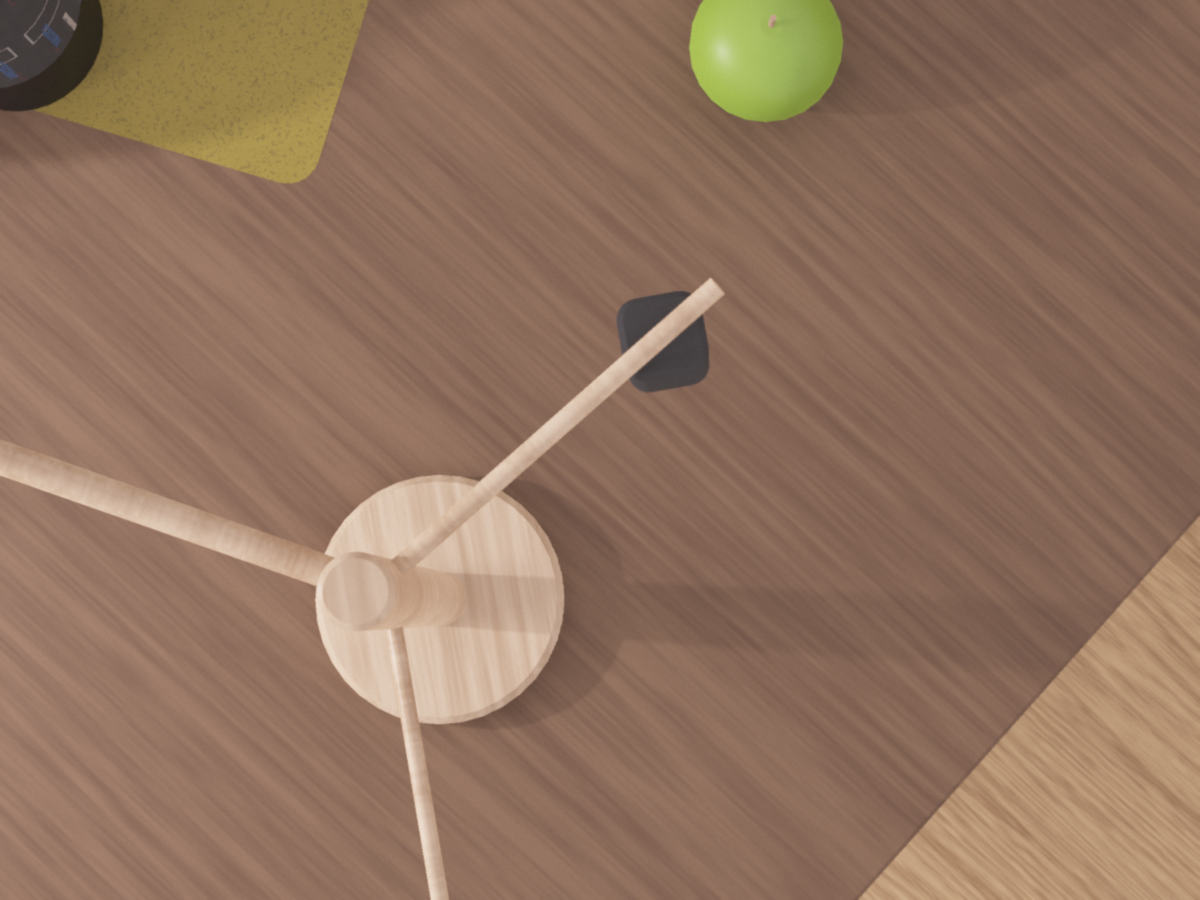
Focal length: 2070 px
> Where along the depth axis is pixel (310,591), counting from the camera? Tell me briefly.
Approximately 89.5cm.
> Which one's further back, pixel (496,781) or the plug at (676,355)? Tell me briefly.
Pixel (496,781) lies farther out.
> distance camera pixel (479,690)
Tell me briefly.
I'd say 87.7cm.
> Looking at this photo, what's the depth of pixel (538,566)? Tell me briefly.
I'd estimate 88.2cm.
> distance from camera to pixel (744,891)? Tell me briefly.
Depth: 88.4cm.
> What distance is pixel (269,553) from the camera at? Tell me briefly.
It's 67.4cm away.
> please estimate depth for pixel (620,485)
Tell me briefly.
89.8cm.
